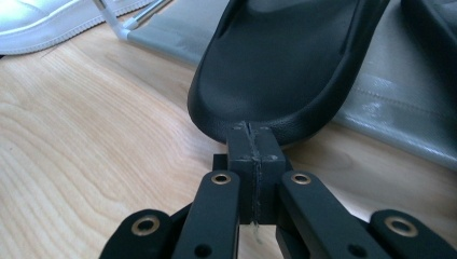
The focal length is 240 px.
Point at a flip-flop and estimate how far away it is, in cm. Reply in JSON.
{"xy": [281, 62], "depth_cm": 12.4}
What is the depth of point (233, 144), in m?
0.087
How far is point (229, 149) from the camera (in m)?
0.084
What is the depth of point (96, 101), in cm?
21.0
